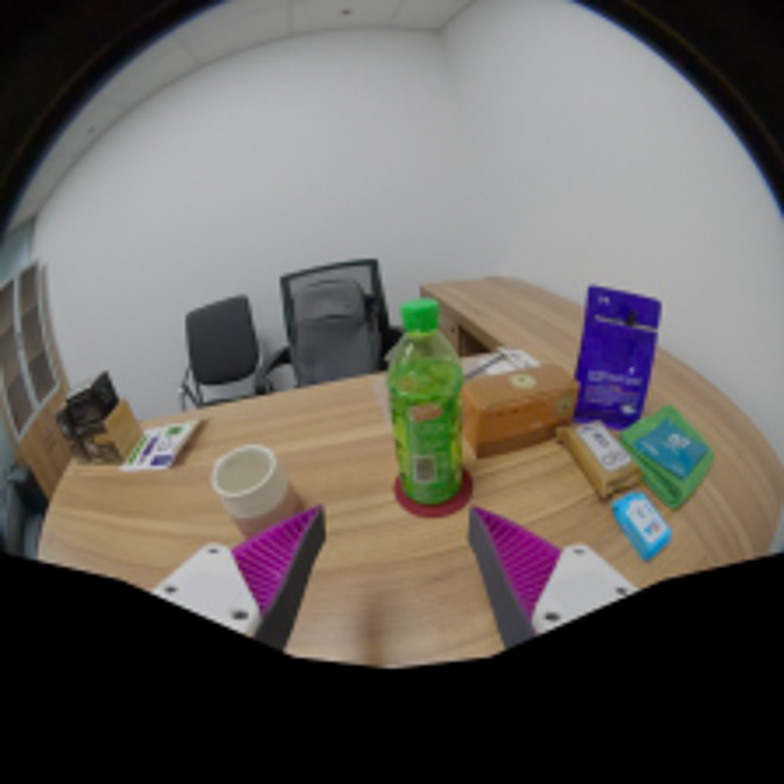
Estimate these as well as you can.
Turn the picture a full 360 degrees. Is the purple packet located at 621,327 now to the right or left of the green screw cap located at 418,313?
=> right
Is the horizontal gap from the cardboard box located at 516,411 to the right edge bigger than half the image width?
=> no
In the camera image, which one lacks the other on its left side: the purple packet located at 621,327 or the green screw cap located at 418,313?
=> the green screw cap
